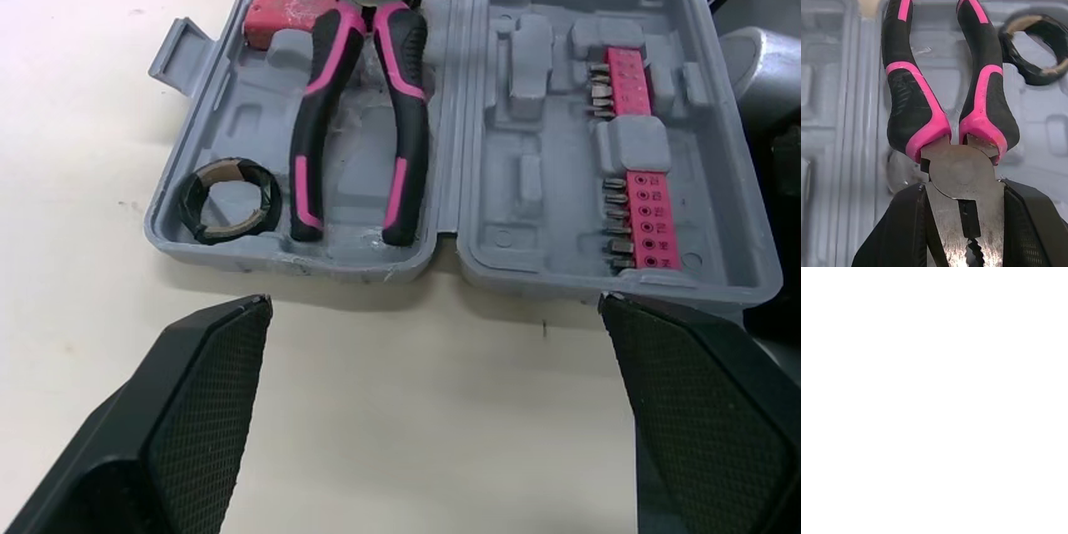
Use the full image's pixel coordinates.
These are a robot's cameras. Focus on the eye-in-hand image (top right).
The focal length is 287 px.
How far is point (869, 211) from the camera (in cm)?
13.2
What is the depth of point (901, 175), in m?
0.141
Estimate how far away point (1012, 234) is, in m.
0.080
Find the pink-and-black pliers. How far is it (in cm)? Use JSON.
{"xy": [909, 104], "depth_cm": 10.5}
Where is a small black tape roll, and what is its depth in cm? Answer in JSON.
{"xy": [1036, 49], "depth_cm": 16.8}
